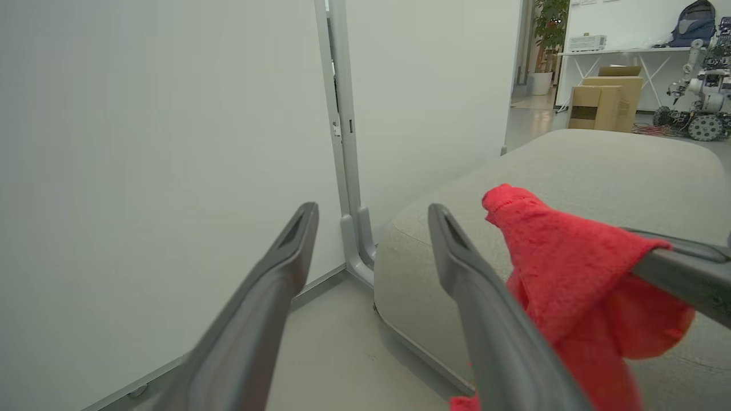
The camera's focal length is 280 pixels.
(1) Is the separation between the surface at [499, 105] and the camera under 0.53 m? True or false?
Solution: False
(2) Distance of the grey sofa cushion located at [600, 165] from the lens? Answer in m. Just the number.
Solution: 0.677
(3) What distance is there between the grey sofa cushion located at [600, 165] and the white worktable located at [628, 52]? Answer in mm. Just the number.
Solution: 3514
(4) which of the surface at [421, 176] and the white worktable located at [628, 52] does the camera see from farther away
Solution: white worktable located at [628, 52]
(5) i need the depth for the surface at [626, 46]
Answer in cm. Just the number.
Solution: 289.7
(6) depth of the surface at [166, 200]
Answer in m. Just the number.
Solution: 0.503
